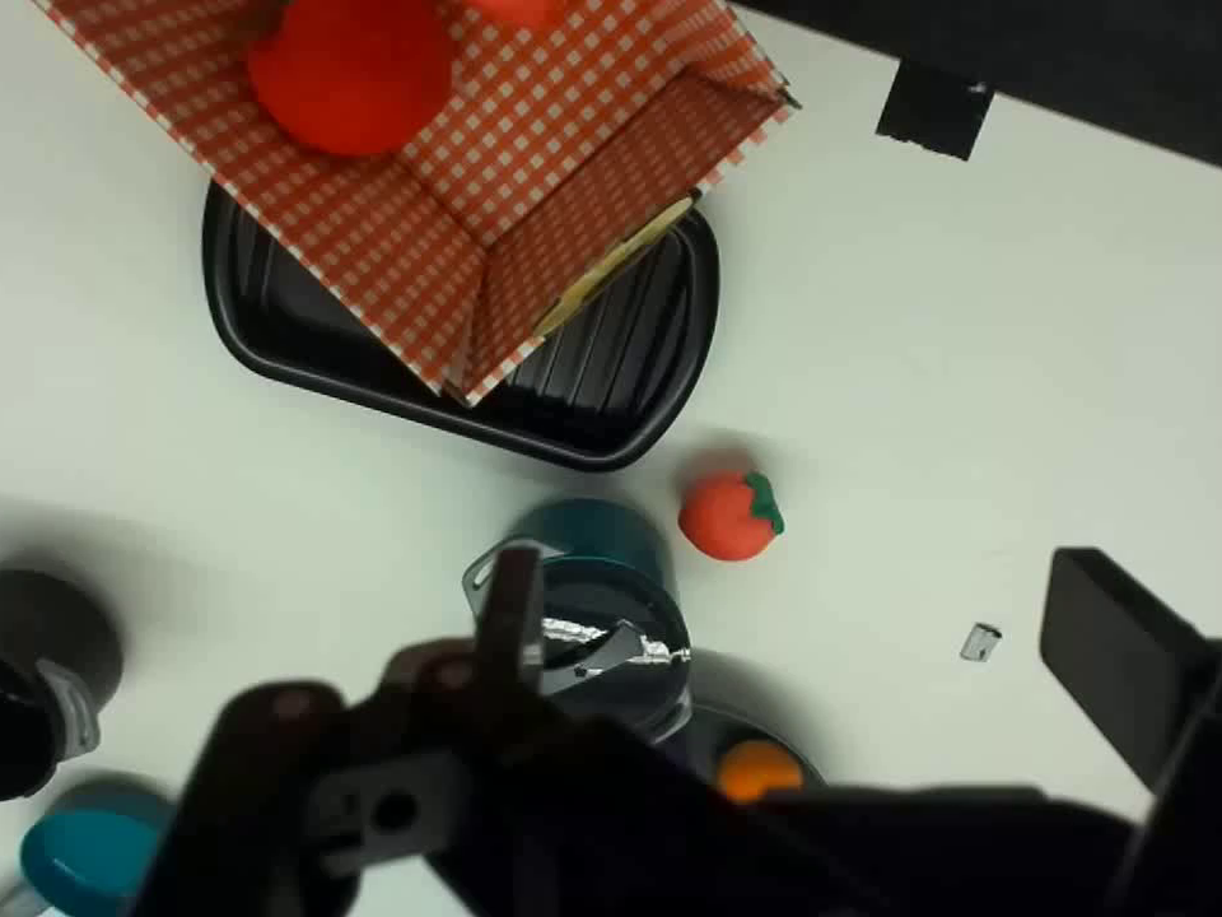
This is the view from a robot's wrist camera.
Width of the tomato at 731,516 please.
54 mm

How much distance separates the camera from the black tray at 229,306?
480 mm

